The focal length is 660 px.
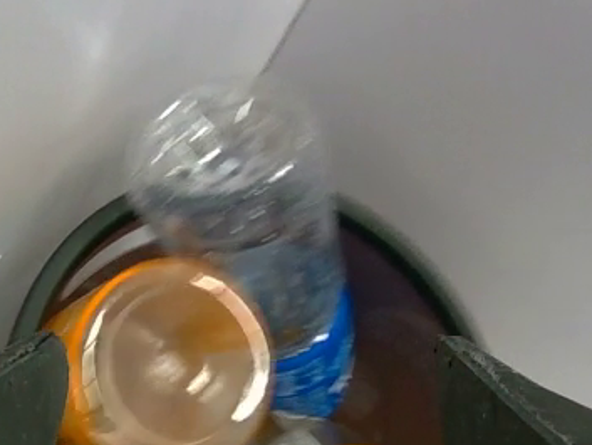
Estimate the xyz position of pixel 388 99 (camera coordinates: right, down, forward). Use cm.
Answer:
(4.3, -5.7, 31.8)

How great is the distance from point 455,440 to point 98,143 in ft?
0.569

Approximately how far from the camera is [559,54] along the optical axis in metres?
0.265

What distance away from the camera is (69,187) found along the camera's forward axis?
0.254 metres

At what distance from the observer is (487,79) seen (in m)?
0.287

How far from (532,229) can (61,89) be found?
217 mm

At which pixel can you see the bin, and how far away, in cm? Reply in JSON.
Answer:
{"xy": [405, 306], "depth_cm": 28.4}

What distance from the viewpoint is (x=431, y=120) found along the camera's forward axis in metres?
0.311

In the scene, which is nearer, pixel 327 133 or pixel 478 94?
pixel 478 94

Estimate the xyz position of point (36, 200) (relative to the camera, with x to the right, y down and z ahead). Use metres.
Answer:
(-0.096, -0.008, 0.240)

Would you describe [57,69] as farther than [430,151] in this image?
No

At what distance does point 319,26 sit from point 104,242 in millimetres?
152

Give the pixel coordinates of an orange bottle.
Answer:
(166, 370)

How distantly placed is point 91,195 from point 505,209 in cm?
18.8

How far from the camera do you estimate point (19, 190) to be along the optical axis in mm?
223

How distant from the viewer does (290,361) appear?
0.257 meters

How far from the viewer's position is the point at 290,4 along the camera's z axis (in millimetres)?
304

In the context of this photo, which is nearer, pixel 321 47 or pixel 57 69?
pixel 57 69

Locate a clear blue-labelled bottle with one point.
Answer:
(250, 227)

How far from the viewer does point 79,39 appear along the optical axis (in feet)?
0.610
